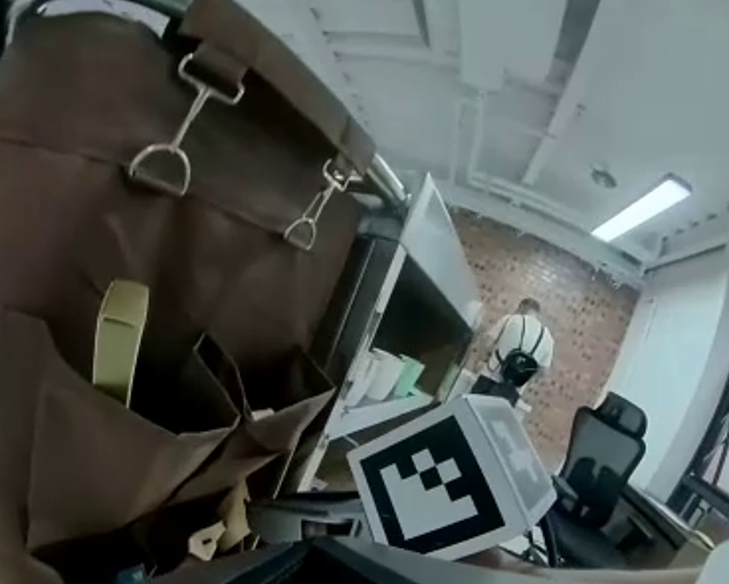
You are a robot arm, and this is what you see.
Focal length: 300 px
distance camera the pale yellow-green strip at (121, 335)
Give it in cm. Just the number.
8
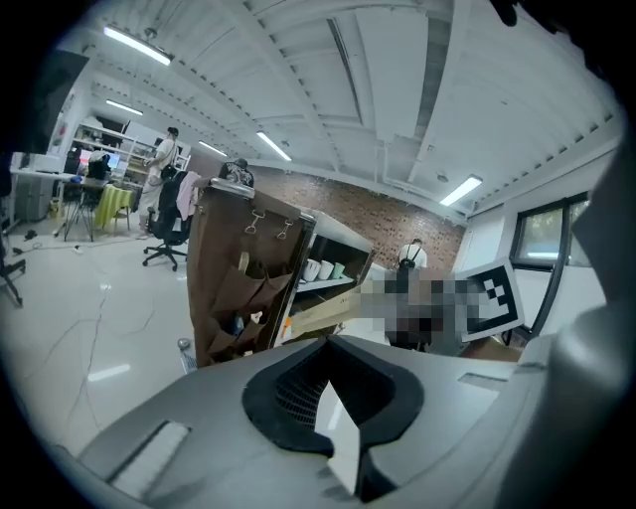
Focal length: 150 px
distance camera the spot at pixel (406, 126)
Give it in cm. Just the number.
125
